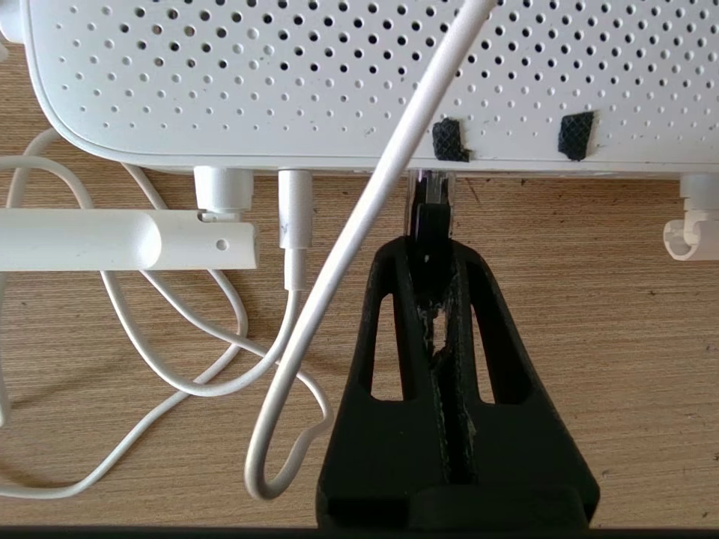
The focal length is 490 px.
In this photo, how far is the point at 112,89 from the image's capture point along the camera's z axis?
105mm

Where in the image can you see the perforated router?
[280, 75]

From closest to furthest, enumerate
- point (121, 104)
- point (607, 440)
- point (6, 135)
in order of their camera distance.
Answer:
point (121, 104), point (6, 135), point (607, 440)

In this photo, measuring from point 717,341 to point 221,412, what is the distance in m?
0.168

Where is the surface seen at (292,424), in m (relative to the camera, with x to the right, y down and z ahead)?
(-0.021, 0.050, 0.160)

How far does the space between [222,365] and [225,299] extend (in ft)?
0.069

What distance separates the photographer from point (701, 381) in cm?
16.4

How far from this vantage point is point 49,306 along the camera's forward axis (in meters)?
0.141

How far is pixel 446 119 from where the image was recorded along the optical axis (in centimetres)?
11.1

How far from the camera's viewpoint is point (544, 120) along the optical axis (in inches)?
4.42

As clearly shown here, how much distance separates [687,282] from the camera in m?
0.159

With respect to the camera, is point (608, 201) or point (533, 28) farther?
point (608, 201)

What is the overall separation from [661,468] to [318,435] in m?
0.123

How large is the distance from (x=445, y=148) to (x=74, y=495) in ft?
0.490

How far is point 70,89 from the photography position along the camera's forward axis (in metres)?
0.105

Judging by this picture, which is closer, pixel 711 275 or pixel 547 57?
pixel 547 57

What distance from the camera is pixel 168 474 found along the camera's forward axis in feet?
0.502

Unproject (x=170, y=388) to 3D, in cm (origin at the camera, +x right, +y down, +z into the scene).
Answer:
(-5.6, 3.6, 15.0)
